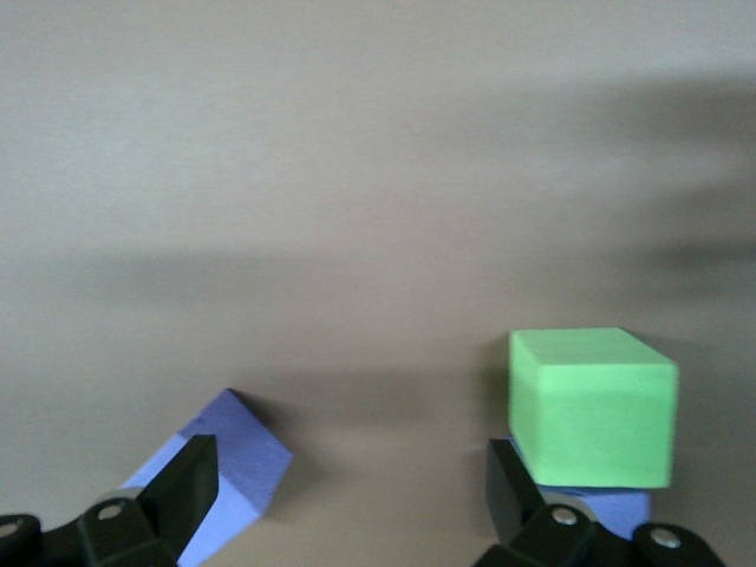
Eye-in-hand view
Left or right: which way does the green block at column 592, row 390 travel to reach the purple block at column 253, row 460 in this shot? Left.
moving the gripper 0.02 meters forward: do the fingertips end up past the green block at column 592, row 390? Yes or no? No.
